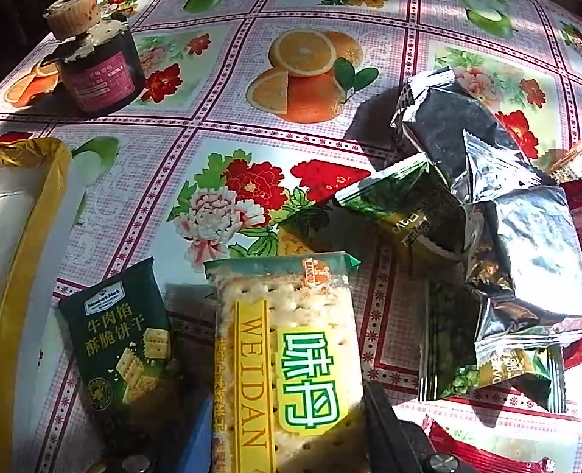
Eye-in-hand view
Of the two, the surface at <475, 263> and the surface at <207, 137>, the one nearest the camera is the surface at <475, 263>.
Of the surface at <518, 397> and the surface at <175, 107>, the one with the larger depth is the surface at <175, 107>.
The straight-line distance between the surface at <185, 210> and the surface at <212, 156> is 3.8 cm.
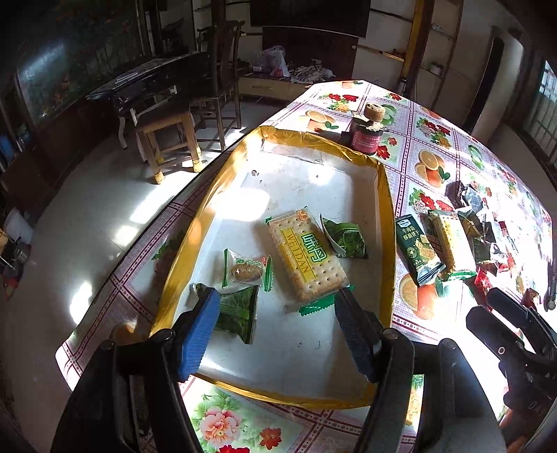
Of the two, the surface at <383, 94> and the surface at <426, 197>, the one nearest the camera is the surface at <426, 197>.
Of the surface at <280, 297> and the surface at <425, 240>, the one with the larger depth is the surface at <425, 240>.
The straight-line distance between the surface at <220, 190> and the surface at <280, 297> is 12.6 cm.
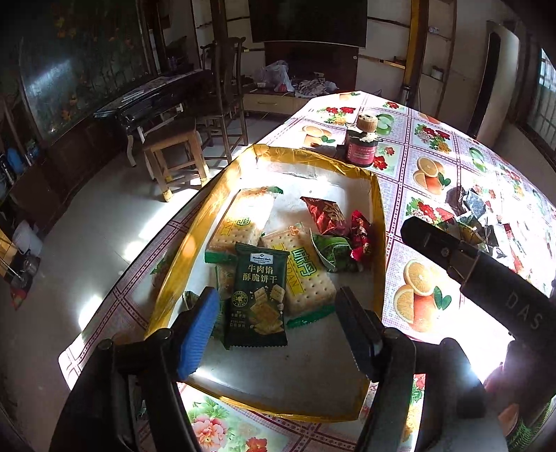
Of the two, the surface at <149, 196> and the surface at <265, 326>, the one nearest the camera is the surface at <265, 326>.
Of the surface at <299, 68> and the surface at <303, 214>, the one with the larger depth is the surface at <299, 68>.
The straight-line distance between the surface at <299, 68> and the surface at <296, 204> is 245.7 cm.
